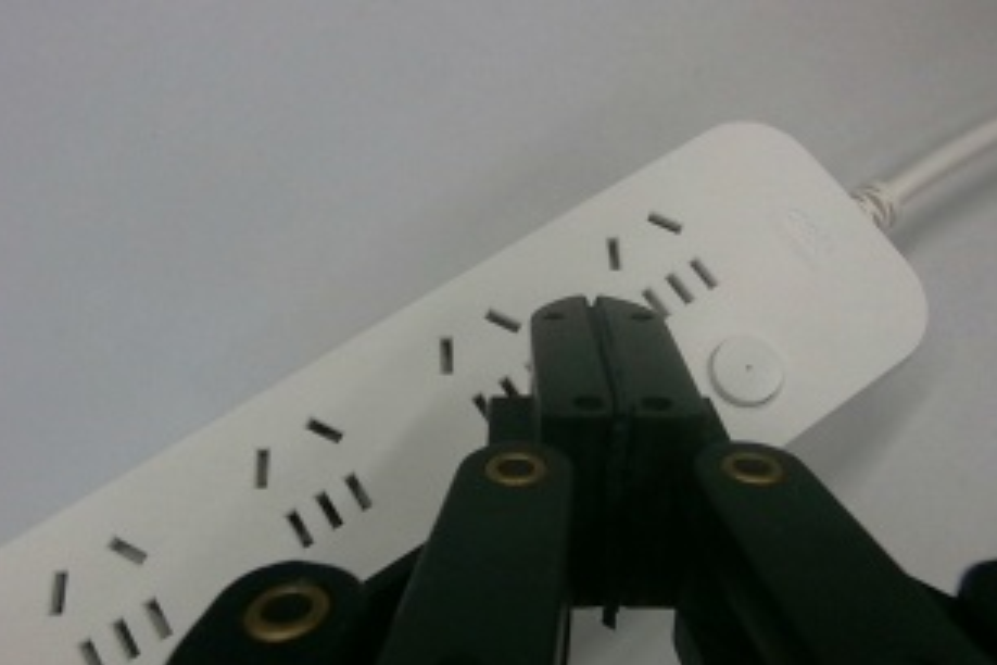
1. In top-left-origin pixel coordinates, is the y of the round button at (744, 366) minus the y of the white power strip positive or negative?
Positive.
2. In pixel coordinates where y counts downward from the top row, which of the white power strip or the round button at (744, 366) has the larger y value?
The round button.
